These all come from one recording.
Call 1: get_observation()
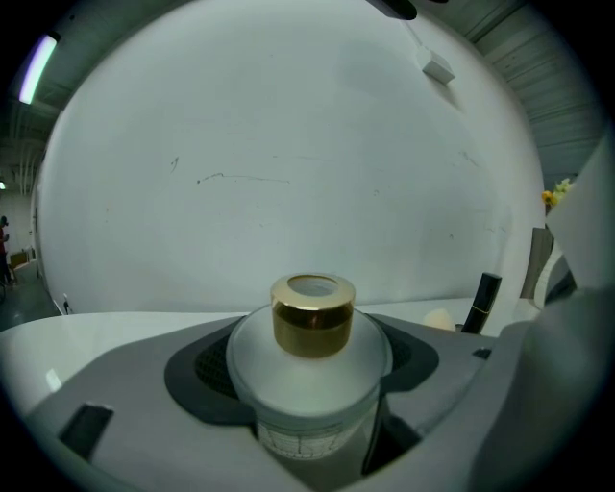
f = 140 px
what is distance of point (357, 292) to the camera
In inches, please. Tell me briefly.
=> I'd estimate 8.3in.
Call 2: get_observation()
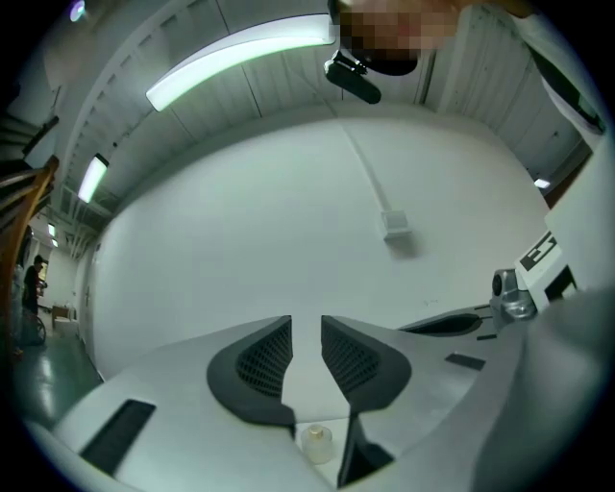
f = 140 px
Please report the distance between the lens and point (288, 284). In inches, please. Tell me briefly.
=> Point (288, 284) sits about 17.6in away.
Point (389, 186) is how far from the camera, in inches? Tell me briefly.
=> Estimated at 21.1in.
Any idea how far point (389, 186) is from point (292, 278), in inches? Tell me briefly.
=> The distance is about 20.9in.
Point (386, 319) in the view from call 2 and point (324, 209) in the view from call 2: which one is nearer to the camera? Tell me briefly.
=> Point (386, 319) in the view from call 2, I think.
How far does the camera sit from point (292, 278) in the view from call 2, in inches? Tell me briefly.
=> Maybe 17.9in.
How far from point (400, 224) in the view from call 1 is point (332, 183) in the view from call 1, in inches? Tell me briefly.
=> About 4.8in.
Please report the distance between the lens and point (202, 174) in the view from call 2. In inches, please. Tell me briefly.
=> Close to 31.6in.
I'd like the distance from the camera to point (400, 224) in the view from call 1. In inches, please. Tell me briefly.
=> 7.9in or so.
